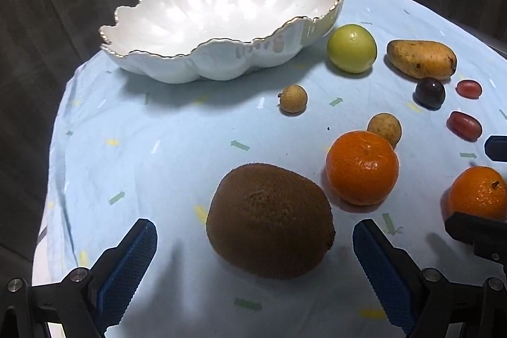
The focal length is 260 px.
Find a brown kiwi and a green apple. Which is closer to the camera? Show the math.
Brown kiwi: at (270, 225), depth ≈ 10.3 cm
Green apple: at (352, 46), depth ≈ 20.2 cm
Comparison: 10.3 < 20.2
Closer to the camera: brown kiwi
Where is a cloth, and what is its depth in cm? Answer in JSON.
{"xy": [207, 335], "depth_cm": 11.1}
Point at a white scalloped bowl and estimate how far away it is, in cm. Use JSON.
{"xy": [268, 12], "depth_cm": 32.6}
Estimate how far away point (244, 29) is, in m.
0.302
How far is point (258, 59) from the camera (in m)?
0.198
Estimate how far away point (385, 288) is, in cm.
7.3
